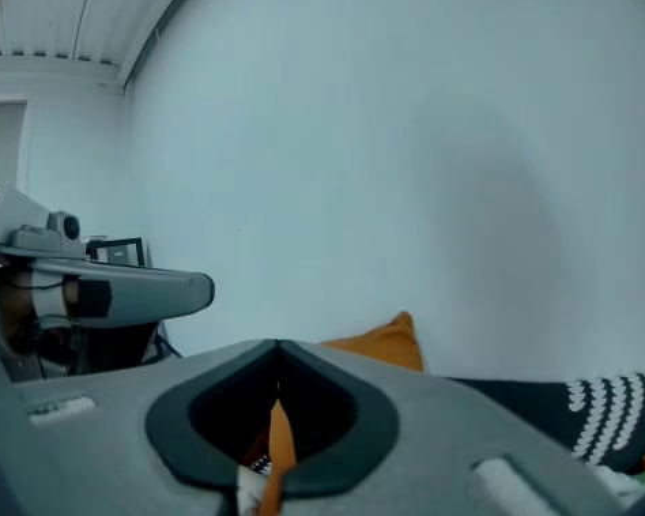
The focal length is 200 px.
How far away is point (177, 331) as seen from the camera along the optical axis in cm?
116.3

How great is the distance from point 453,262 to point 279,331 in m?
0.53

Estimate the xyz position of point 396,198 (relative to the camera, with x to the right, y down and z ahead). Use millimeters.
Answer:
(159, -123, 422)

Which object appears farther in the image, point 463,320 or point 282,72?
point 282,72

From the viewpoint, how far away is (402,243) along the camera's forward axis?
438 mm

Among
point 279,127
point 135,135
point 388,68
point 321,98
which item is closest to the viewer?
point 388,68

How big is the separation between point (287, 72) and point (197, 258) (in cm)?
82.2

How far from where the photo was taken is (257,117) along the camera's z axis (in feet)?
1.75

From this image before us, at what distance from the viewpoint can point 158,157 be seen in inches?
35.56

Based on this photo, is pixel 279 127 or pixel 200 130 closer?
pixel 279 127

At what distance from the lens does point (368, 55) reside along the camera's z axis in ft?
1.17

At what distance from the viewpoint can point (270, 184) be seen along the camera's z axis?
1.846ft

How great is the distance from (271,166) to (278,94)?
223 millimetres

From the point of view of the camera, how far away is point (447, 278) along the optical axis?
1.340 ft

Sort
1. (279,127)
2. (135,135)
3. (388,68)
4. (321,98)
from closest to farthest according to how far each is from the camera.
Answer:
1. (388,68)
2. (321,98)
3. (279,127)
4. (135,135)

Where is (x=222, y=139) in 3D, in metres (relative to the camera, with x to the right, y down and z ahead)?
(-0.357, -0.437, 0.620)

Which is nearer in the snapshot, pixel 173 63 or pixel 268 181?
pixel 268 181

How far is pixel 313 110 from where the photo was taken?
0.45 meters

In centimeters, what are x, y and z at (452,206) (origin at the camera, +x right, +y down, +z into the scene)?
(25.8, -9.5, 37.6)

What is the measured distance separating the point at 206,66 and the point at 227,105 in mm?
336

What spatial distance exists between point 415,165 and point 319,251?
300mm

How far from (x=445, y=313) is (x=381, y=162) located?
1.141 feet

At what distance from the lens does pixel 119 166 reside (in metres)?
1.21
